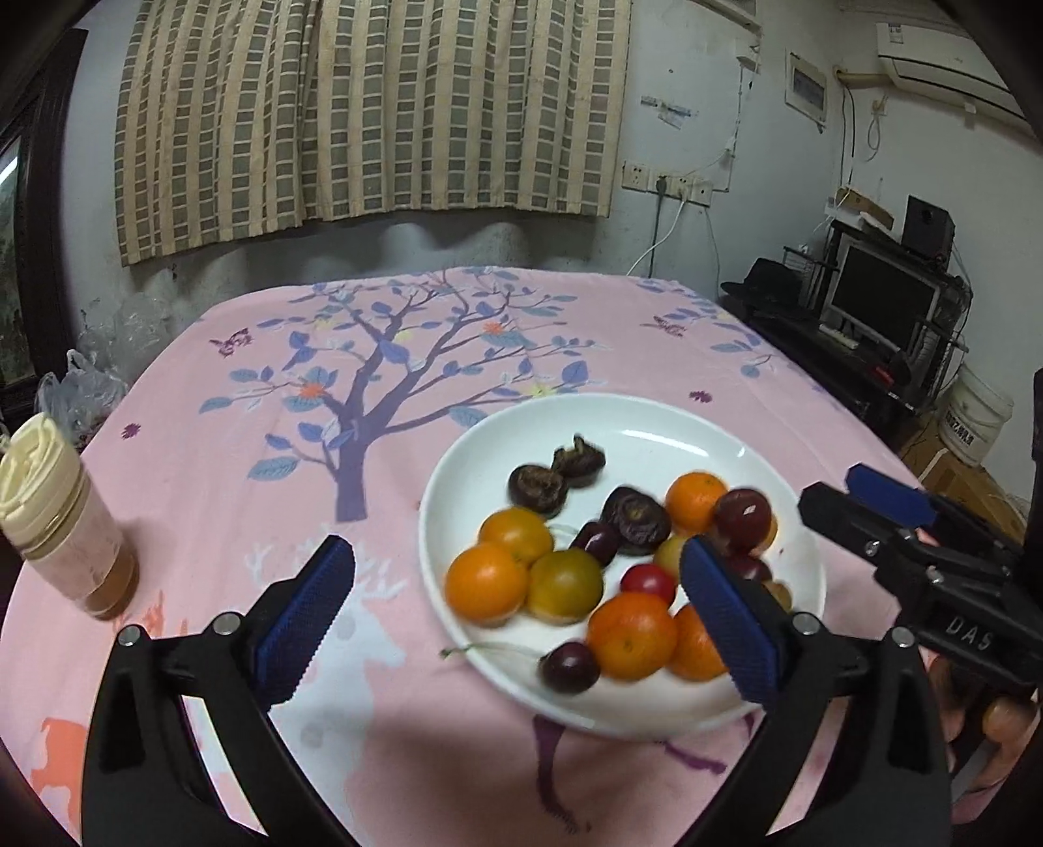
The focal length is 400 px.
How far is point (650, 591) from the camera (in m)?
0.179
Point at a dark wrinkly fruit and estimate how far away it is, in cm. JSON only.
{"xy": [577, 461], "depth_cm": 26.7}
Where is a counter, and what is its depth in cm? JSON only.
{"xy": [196, 470], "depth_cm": 25.3}
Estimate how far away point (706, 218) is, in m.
1.099
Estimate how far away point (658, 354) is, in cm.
47.6
